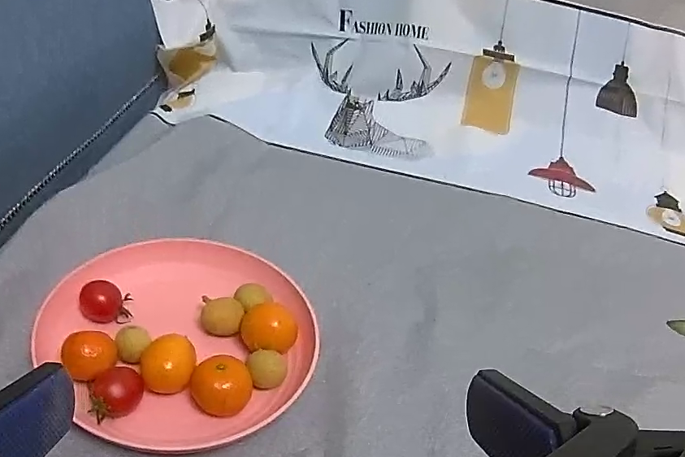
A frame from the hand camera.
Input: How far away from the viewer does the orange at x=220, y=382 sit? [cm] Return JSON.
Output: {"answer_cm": 36.7}
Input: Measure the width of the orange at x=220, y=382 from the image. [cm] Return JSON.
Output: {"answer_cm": 3.9}
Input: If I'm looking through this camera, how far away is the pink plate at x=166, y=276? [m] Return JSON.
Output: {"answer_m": 0.472}
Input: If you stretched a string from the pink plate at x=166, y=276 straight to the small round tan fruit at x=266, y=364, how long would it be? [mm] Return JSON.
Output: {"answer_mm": 125}
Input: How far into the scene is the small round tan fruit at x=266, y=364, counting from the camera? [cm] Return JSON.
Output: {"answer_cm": 39.0}
